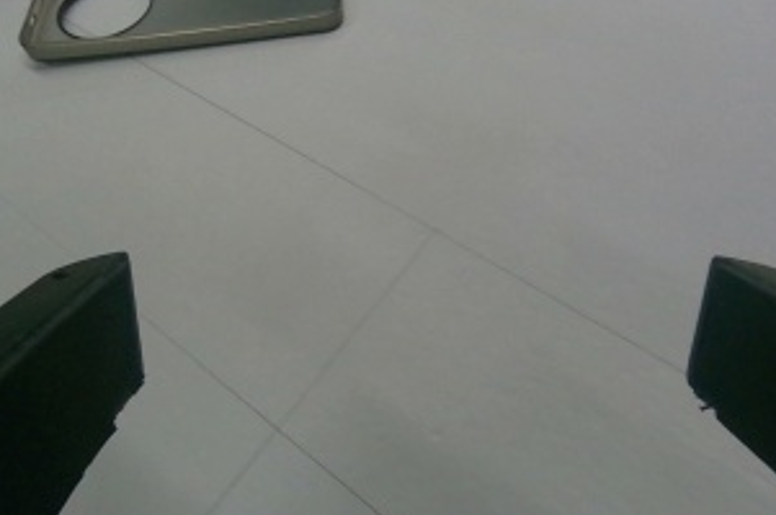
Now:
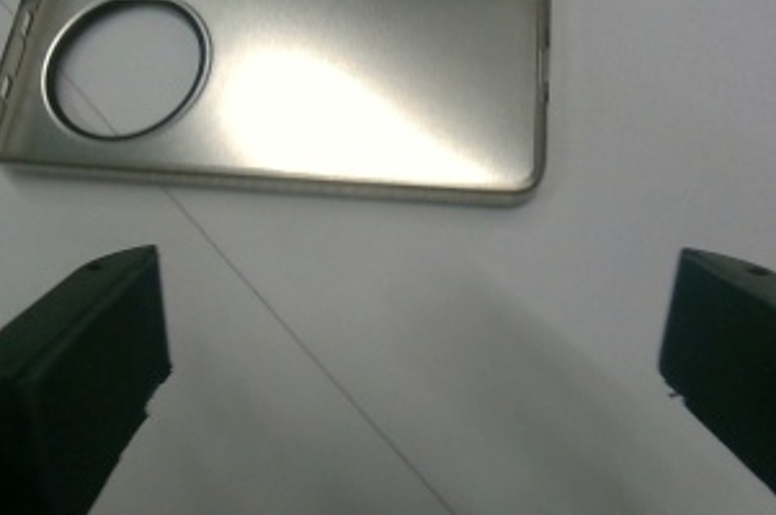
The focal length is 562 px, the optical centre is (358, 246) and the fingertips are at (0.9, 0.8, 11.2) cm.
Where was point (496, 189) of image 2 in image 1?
[316, 18]
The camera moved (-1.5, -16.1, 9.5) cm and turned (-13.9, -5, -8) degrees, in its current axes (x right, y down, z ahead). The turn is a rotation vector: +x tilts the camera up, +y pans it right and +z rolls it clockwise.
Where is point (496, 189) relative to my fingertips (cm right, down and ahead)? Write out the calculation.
Same point in image 1: (316, 18)
Lens distortion: small
Corrected for the turn = (316, 18) rotated by (13.9, 5, 8) degrees = (410, -162)
Parallax in y = -162 - 189 = -351 px
Pixels from centre = -162 - 246 = -408 px
Depth = (focal length * move down - pixels from centre * move ahead) / parallax = (562 * (-16.1) - (-408) * 9.5) / (-351) = (-9048.2 - (-3876)) / (-351) = -5172.2 / (-351) = 14.7 cm
Right of the camera = (x - centre x) * depth / focal length = (496 - 358) * 14.7 / 562 = 3.6 cm
Down from the camera = (y - centre y) * depth / focal length = (189 - 246) * 14.7 / 562 = -1.5 cm
Offset = (right, down, depth) - fingertips = (3.6, -1.5, 14.7) - (0.9, 0.8, 11.2) = (2.7, -2.3, 3.5) cm
Is that point where the fingertips would close? no
